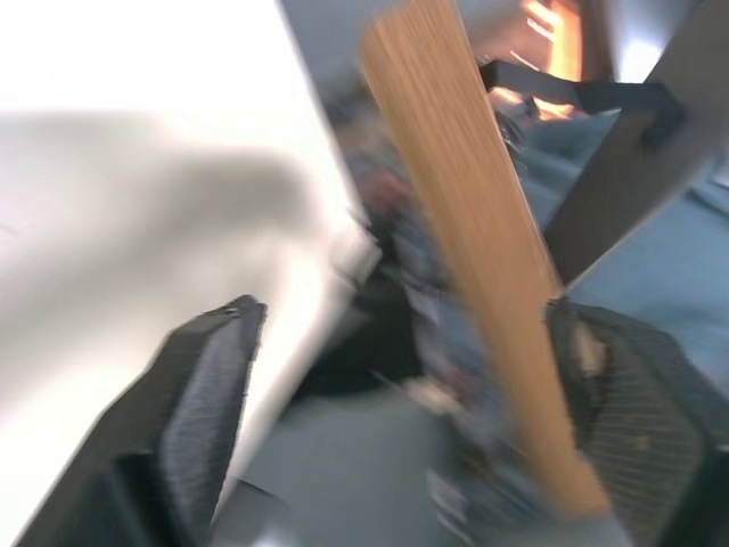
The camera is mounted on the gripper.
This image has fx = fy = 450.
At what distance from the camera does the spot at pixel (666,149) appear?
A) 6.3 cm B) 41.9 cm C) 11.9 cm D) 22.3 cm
D

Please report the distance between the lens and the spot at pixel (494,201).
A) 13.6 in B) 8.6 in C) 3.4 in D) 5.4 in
D

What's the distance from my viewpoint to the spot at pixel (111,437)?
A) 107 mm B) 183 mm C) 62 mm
C

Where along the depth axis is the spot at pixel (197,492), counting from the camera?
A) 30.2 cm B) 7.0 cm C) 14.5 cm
B

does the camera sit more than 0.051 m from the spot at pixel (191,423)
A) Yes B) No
A

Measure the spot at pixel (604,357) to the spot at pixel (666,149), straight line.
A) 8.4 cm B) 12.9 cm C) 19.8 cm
C

